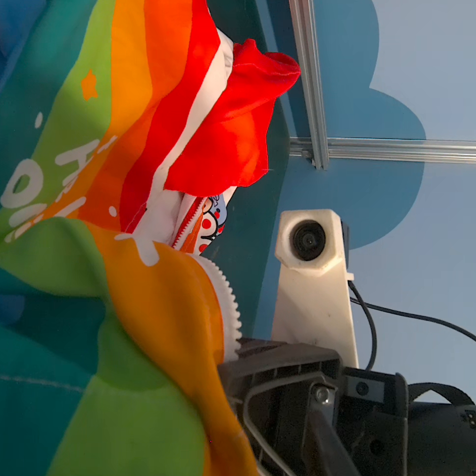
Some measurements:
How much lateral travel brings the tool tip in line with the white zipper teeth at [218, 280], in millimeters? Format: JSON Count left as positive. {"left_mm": 11}
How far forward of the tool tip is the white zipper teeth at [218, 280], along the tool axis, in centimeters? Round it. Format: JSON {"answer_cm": 3}
